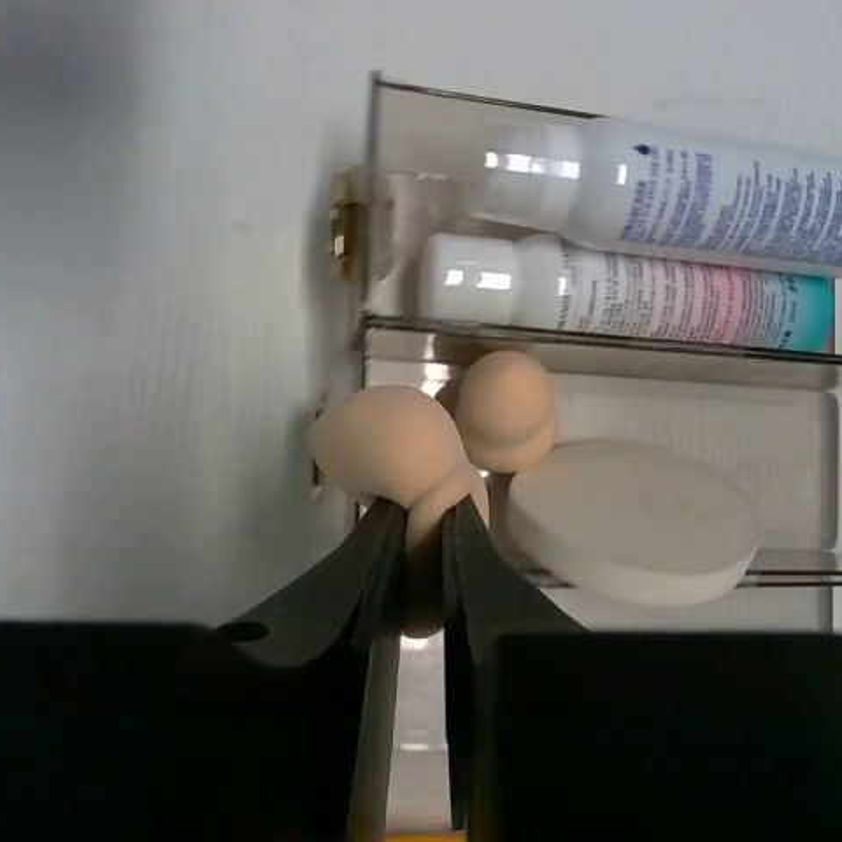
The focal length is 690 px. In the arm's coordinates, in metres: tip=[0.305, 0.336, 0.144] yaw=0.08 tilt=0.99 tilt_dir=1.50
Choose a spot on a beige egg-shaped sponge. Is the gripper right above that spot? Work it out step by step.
Beige egg-shaped sponge: at (395, 448)
Going straight down, the gripper lands at: (427, 507)
Offset right in the image ~ -0.010 m
Offset up in the image ~ 0.012 m
Image right, in the arm's axes = (cos(yaw), sin(yaw)) = (cos(0.08), sin(0.08)) = (0.997, 0.080)
Image up, in the arm's axes = (-sin(yaw), cos(yaw)) = (-0.080, 0.997)
Move = offset right * image right + offset up * image up = -0.010 * (0.997, 0.080) + 0.012 * (-0.080, 0.997) = (-0.011, 0.011) m
Target = tip + move = (0.305, 0.336) + (-0.011, 0.011) = (0.294, 0.347) m
Length of the move = sqrt((-0.011)**2 + 0.011**2) = 0.016 m
Lined up (within 0.02 m)? 0.016 < 0.02, so yes
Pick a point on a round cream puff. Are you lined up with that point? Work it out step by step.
Round cream puff: at (632, 520)
Going straight down, the gripper lands at: (427, 507)
Offset right in the image ~ 0.082 m
Offset up in the image ~ -0.006 m
Image right, in the arm's axes = (cos(yaw), sin(yaw)) = (cos(0.08), sin(0.08)) = (0.997, 0.080)
Image up, in the arm's axes = (-sin(yaw), cos(yaw)) = (-0.080, 0.997)
Move = offset right * image right + offset up * image up = 0.082 * (0.997, 0.080) + (-0.006) * (-0.080, 0.997) = (0.082, 0.001) m
Target = tip + move = (0.305, 0.336) + (0.082, 0.001) = (0.387, 0.337) m
Length of the move = sqrt(0.082**2 + 0.001**2) = 0.082 m
Lined up (within 0.02 m)? 0.082 >= 0.02, so no
